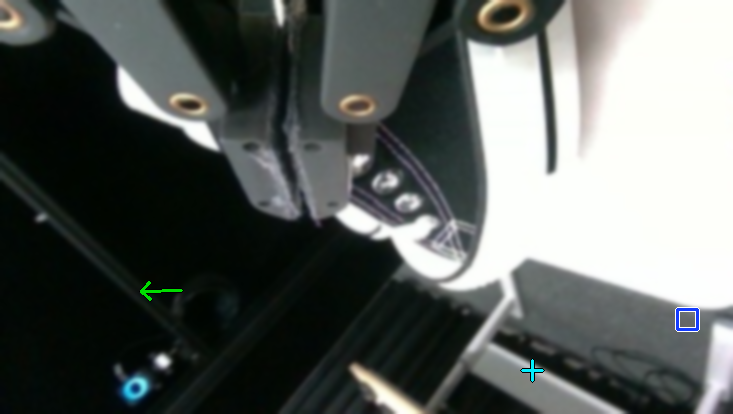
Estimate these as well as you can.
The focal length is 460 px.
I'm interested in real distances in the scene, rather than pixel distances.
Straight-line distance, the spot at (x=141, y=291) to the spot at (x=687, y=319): 1.63 meters.
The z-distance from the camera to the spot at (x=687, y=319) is 1.44 meters.
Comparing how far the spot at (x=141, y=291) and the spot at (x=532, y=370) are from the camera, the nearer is the spot at (x=141, y=291).
